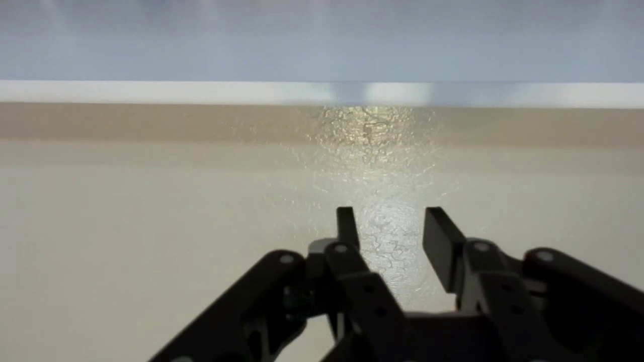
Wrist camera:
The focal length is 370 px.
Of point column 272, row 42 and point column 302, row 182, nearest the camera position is point column 272, row 42.
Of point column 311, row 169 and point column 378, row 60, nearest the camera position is point column 378, row 60.
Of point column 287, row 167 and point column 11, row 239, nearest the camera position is point column 287, row 167.
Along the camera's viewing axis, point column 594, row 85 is 0.182 m out.
